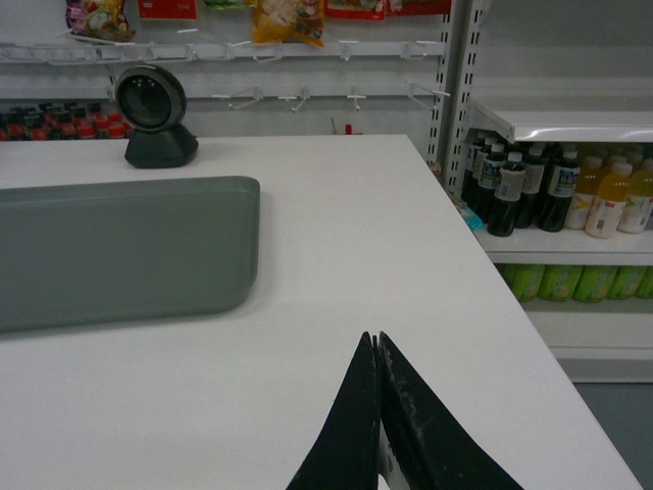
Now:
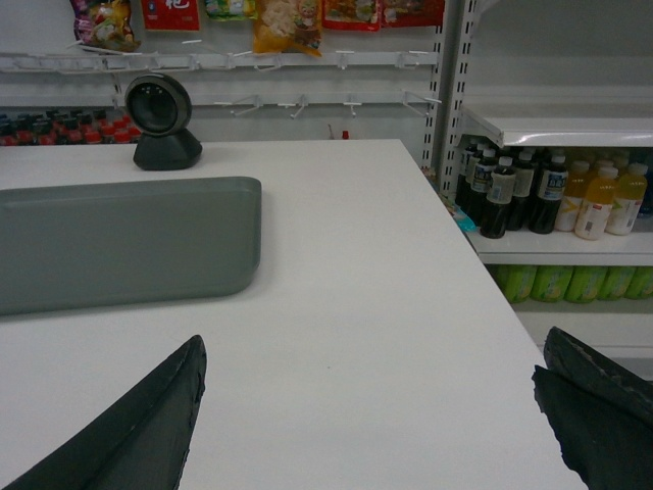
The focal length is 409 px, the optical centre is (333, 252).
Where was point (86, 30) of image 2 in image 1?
[78, 18]
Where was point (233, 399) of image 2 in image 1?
[226, 439]
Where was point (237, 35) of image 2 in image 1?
[236, 24]
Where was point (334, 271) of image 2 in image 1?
[339, 283]
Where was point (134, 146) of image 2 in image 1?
[126, 142]
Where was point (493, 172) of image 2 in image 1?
[502, 167]
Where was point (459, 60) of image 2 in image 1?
[467, 51]
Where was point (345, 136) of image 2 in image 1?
[348, 130]
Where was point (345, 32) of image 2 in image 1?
[348, 21]
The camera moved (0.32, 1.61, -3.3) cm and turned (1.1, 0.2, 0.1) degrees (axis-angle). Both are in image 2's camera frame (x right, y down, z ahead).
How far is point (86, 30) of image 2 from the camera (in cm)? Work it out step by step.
Match in image 1: (78, 18)
Lens distortion: small
With the camera's turn undone = (78, 18) rotated by (-1.1, -0.2, -0.1) degrees = (78, 28)
Parallax in x = 78 - 86 = -8 px, too small to triangulate
Depth ≈ 103.3 cm
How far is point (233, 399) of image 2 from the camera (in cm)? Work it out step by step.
Match in image 1: (226, 439)
Lens distortion: small
With the camera's turn undone = (226, 439) rotated by (-1.1, -0.2, -0.1) degrees = (224, 449)
Parallax in y = 449 - 399 = 50 px
Pixels from centre = 449 - 252 = 197 px
Depth = (focal length × move down - pixels from centre × move ahead) / parallax = (409 × 1.61 - 197 × (-3.3)) / 50 = (658.49 - (-650.1)) / 50 = 1308.59 / 50 = 26.2 cm
